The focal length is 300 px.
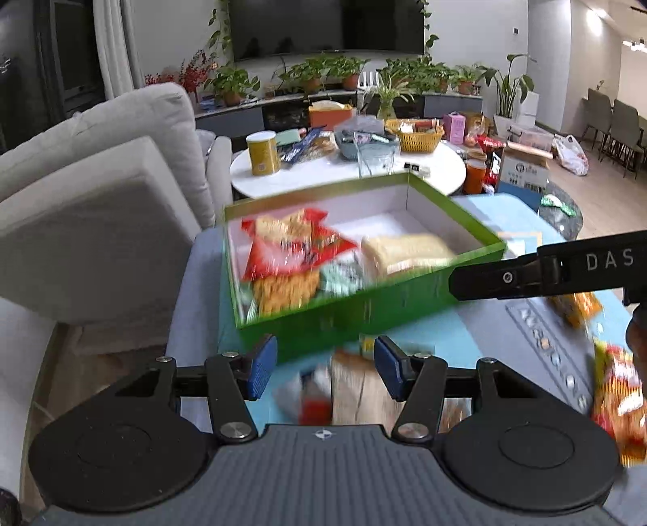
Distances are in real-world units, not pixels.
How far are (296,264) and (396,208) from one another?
0.22 meters

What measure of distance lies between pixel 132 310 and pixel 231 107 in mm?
1848

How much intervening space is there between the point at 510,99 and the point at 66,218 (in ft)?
10.97

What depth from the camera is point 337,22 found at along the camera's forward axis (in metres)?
1.75

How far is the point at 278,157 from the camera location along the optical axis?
0.84 meters

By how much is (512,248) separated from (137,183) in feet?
1.68

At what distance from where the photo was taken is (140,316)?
2.265 feet

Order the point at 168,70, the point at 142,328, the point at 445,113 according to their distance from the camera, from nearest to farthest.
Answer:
the point at 142,328 → the point at 168,70 → the point at 445,113

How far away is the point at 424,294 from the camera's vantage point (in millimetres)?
267

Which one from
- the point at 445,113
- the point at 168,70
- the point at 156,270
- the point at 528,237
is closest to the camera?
the point at 528,237

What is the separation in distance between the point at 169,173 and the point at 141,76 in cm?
205.0

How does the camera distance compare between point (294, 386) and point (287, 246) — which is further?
point (287, 246)

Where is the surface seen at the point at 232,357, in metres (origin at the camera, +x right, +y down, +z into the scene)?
(-0.031, 0.030, 0.100)

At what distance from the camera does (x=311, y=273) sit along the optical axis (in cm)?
29.1

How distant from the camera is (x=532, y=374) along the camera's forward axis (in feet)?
0.76

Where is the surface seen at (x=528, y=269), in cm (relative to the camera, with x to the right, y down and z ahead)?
(8.7, -0.1, 10.5)

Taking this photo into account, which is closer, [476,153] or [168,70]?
[476,153]

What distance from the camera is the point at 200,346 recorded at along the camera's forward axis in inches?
11.35

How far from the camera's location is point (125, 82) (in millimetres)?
1430

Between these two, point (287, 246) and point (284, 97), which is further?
point (284, 97)

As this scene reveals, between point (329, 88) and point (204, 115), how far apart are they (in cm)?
99.6

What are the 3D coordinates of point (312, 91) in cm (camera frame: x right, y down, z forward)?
(-7.1, -136.9, 200.2)

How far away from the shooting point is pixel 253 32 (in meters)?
1.69
